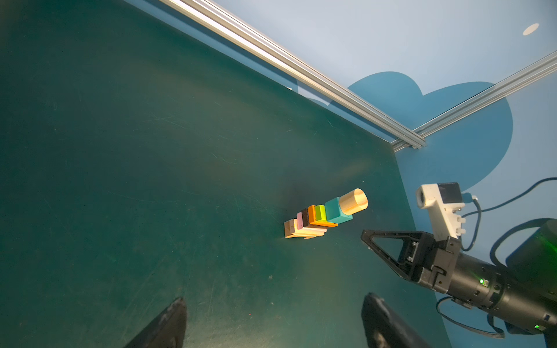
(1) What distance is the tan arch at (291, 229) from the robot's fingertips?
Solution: 276 mm
